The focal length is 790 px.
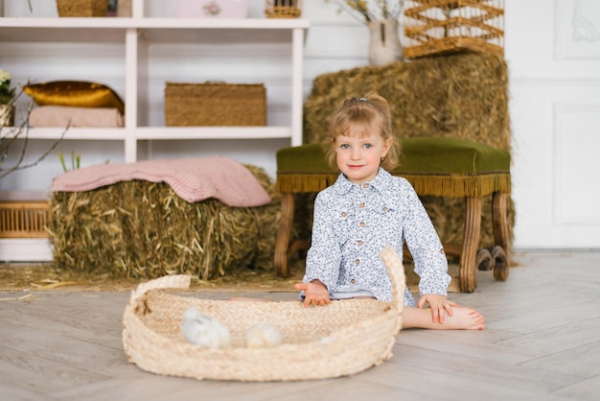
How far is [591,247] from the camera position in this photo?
364 centimetres

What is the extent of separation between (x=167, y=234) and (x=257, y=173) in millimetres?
706

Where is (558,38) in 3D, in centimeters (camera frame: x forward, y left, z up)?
(361, -118, 74)

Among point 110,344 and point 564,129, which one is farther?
point 564,129

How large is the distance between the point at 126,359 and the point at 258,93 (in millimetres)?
1863

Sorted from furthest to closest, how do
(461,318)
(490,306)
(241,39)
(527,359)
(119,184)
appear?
(241,39), (119,184), (490,306), (461,318), (527,359)

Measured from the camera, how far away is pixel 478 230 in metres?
2.46

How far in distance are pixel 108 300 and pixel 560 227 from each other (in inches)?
87.5

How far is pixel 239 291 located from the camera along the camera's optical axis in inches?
97.3

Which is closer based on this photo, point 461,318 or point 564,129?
point 461,318

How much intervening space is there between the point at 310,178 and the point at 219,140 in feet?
3.50

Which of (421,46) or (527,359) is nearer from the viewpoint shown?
(527,359)

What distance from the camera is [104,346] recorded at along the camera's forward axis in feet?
5.41

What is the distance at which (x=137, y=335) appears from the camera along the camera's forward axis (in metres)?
1.42

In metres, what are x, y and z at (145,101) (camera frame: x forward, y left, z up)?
(3.55, 0.69, 0.45)

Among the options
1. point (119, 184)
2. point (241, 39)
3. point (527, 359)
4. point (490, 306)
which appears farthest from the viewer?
point (241, 39)

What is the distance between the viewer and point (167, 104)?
3215 millimetres

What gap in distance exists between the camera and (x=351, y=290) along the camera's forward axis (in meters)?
1.91

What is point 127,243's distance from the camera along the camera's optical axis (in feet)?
9.03

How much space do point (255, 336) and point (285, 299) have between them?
954mm

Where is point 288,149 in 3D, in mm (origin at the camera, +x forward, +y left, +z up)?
(2779, 42, 180)

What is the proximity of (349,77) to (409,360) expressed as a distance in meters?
2.01

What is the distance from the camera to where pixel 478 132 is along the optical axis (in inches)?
124
